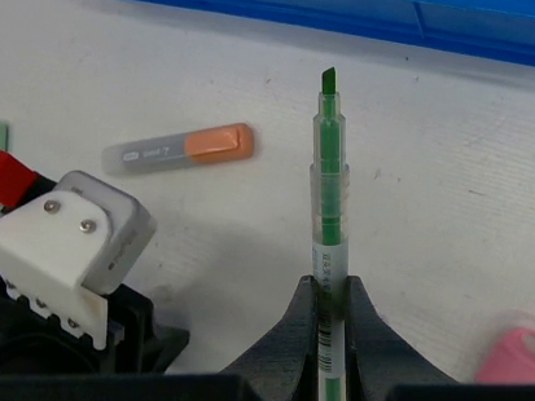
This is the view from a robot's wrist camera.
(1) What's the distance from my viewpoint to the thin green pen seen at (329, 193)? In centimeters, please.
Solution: Maybe 12.7 cm.
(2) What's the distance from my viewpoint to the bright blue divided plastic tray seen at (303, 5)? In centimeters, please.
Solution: Maybe 31.4 cm.
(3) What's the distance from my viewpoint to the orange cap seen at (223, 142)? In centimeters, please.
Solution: Maybe 34.1 cm.
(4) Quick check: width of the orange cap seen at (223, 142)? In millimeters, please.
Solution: Close to 22 mm.
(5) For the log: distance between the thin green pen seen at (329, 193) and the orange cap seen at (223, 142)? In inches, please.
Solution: 9.1 in
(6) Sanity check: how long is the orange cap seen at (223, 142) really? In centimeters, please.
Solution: Approximately 4.9 cm.
